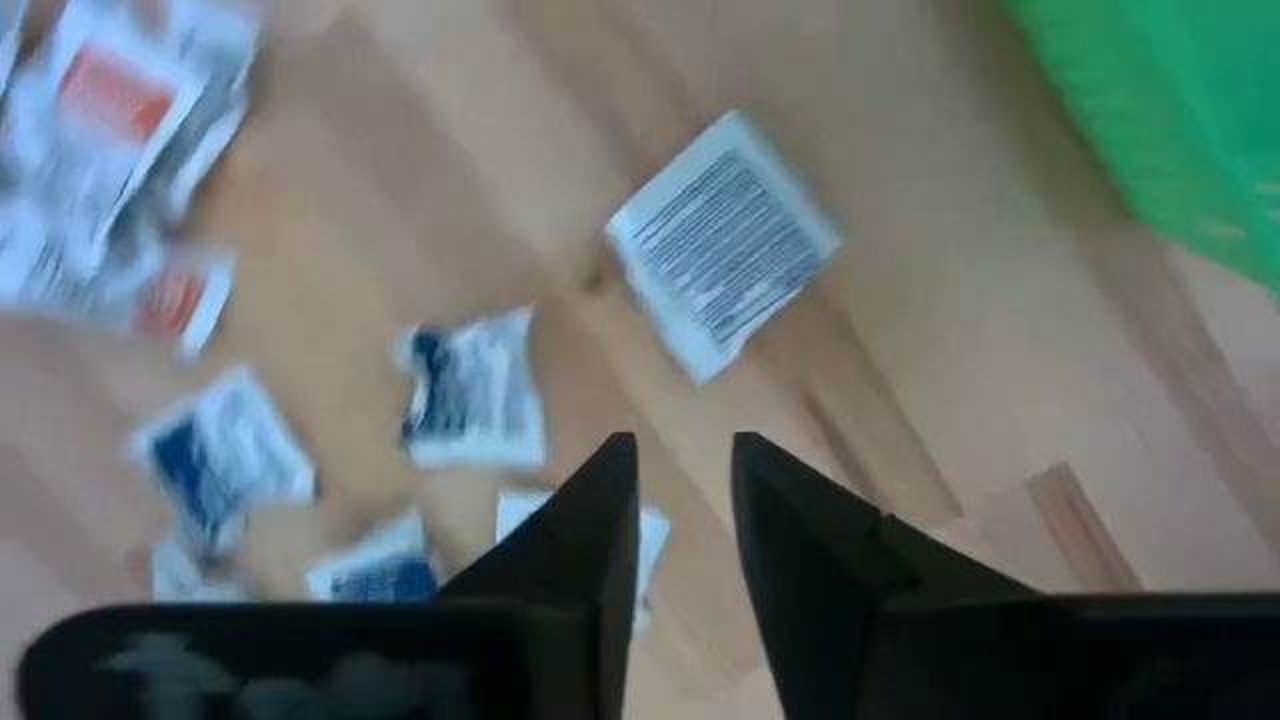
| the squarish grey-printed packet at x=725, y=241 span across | 50 millimetres |
